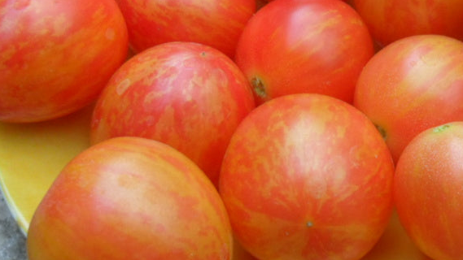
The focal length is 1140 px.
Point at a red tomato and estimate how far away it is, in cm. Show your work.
Pixel: (130, 235)
Opposite edges: (28, 227), (232, 241)
Span in pixels = √((232 − 28)² + (241 − 227)²) = 204 px
Real span ≈ 5.5 cm
Depth = focal length × real span ÷ span in pixels = 1140 × 5.5 ÷ 204 = 30.7 cm
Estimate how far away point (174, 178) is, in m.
0.316
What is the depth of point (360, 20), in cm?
37.7
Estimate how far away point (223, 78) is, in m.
0.348
